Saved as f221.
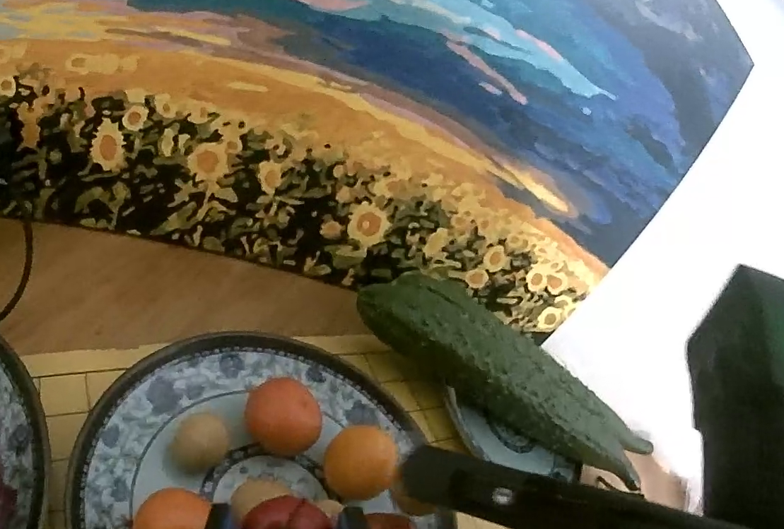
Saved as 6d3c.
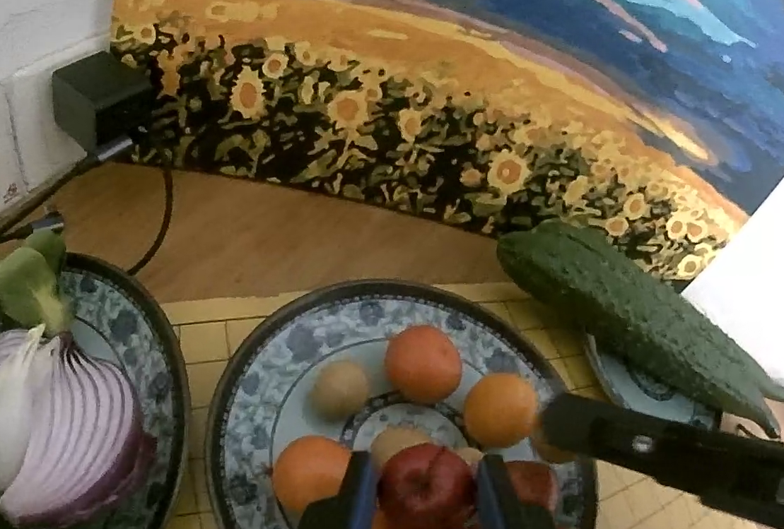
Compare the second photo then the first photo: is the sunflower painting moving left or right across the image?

left

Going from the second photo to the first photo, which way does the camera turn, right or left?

right

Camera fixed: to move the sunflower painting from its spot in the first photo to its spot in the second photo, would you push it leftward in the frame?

no

